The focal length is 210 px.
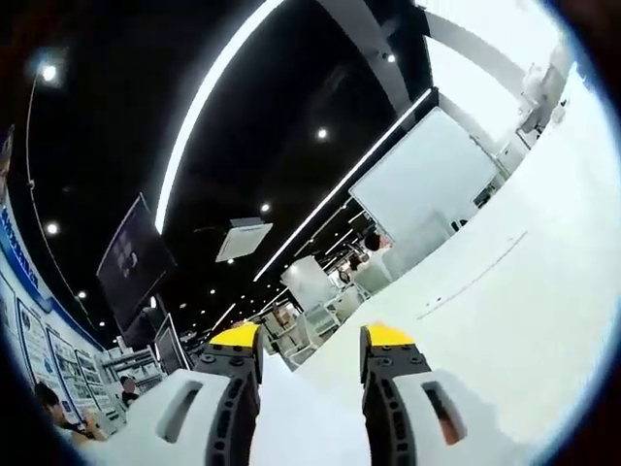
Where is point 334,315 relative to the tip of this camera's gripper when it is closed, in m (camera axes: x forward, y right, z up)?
(3.171, 0.388, -1.299)

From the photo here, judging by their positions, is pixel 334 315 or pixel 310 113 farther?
pixel 334 315

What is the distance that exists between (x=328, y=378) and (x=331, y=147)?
11.918ft

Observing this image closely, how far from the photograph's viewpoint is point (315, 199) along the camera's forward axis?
4574mm

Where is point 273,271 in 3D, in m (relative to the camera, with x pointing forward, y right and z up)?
(5.508, -1.038, -0.978)

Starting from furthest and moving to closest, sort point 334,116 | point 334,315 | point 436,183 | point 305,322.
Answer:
1. point 334,315
2. point 334,116
3. point 305,322
4. point 436,183

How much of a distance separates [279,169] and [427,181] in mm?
2572

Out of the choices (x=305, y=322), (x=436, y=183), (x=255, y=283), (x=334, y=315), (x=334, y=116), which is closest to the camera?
(x=436, y=183)

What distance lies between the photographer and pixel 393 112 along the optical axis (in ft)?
11.094

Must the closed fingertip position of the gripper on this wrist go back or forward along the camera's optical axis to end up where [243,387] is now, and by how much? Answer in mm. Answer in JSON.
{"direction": "back", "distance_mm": 68}

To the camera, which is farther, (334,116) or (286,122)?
(334,116)

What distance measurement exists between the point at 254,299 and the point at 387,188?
5.139 metres

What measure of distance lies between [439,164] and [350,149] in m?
3.072

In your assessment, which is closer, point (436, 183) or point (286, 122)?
point (436, 183)

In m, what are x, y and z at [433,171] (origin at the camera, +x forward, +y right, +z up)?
(1.044, 0.747, 0.394)

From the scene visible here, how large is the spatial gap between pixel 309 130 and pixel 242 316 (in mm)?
5223

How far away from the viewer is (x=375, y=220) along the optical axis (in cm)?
123.0

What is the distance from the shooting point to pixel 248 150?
100.08 inches

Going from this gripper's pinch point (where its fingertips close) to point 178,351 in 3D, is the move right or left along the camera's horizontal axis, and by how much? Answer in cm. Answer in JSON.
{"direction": "left", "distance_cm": 46.8}

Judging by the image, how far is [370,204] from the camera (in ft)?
4.076

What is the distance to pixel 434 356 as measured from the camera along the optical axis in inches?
7.86

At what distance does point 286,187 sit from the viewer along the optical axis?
12.084ft

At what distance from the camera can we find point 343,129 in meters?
3.200

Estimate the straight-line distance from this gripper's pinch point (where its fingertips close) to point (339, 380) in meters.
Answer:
0.314

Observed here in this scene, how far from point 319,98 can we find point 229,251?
2902mm

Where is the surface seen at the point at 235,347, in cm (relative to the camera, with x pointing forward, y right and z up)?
(8.5, -3.7, -5.5)

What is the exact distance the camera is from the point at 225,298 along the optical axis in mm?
5051
